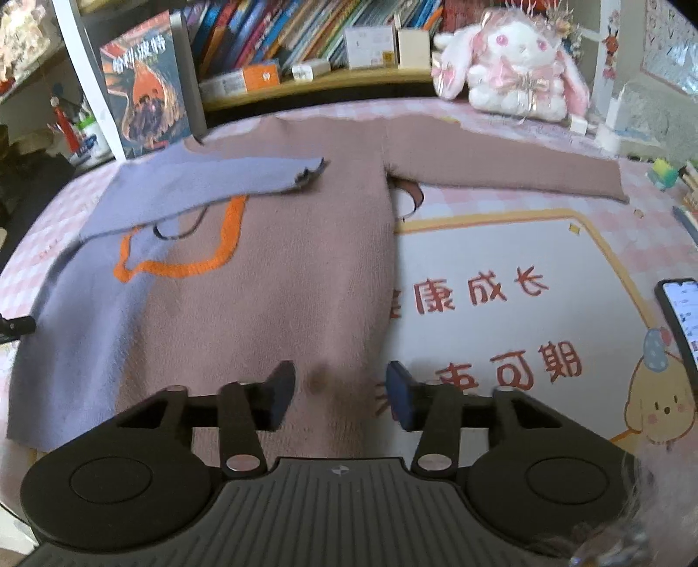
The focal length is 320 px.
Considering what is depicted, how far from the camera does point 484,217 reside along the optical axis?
247 mm

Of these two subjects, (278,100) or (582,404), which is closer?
(582,404)

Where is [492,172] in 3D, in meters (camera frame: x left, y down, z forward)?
(-0.152, -0.116, 0.281)

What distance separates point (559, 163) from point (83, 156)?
0.918 metres

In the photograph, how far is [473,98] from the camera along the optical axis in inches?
14.61

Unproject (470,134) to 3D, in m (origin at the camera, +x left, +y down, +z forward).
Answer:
(-0.156, -0.181, 0.327)

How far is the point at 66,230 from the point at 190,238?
11.83 inches

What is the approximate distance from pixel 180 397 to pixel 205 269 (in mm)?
170

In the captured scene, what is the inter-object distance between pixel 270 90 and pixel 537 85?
0.408 meters

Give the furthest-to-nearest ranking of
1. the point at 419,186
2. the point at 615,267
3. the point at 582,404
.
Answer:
the point at 419,186, the point at 615,267, the point at 582,404

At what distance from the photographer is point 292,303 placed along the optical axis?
0.677 ft

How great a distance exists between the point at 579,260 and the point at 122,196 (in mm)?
493

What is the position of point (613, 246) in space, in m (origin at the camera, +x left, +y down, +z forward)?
(-0.243, -0.039, 0.209)

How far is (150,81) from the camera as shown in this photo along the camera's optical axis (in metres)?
0.370

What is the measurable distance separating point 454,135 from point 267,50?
372 millimetres

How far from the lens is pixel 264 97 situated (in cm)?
45.7

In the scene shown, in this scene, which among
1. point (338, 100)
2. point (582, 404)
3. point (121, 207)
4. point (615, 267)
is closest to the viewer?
point (582, 404)

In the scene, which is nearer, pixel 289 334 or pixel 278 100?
pixel 289 334

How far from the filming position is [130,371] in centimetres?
18.1

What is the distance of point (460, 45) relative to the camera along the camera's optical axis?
347mm

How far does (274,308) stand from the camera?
0.206 meters

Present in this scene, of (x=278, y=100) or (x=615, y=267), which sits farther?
(x=278, y=100)

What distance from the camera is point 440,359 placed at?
177 millimetres
